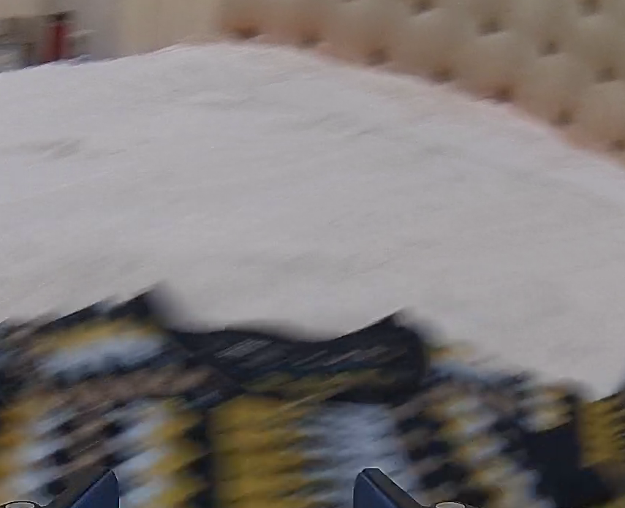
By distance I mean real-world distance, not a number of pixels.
Between the spot at (471, 476) and the spot at (331, 46), what's the distance? Tell me briefly.
Answer: Around 1.17 m.
Between the spot at (90, 34) and the spot at (286, 40), what's the distance? Tell me briefly.
Answer: Around 0.57 m.
Between the spot at (68, 33) and the spot at (324, 99), what's the distance? Tell me briefly.
Answer: Around 0.86 m.
Along the viewing direction, how far away is the spot at (286, 40)? Tell me briefly.
Answer: Roughly 1.26 m from the viewpoint.
At what distance from the camera does the spot at (68, 33) appear? Answer in a sentence.
Answer: It's 1.34 m away.
